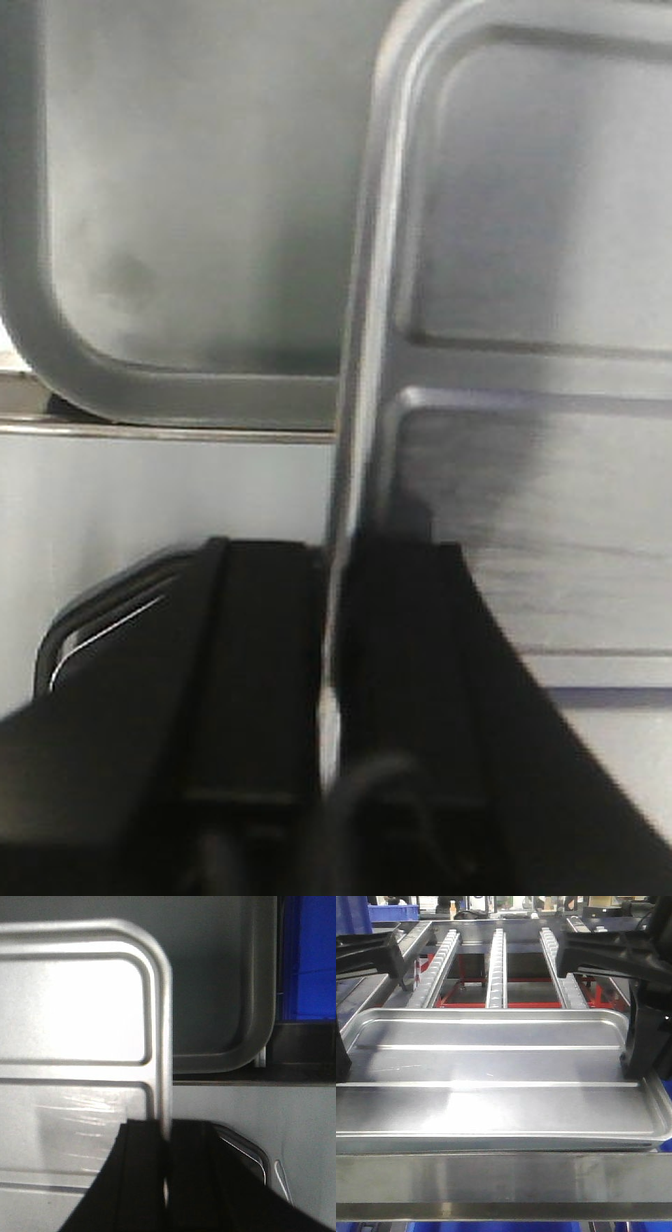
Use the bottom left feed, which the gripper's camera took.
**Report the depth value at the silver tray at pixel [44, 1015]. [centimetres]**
13.3 cm

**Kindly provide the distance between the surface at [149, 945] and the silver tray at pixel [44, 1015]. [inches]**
1.9 in

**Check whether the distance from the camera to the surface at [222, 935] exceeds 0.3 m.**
No

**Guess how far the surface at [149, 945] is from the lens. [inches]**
4.8 in

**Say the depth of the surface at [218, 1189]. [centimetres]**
8.2 cm

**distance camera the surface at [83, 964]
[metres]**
0.128 m

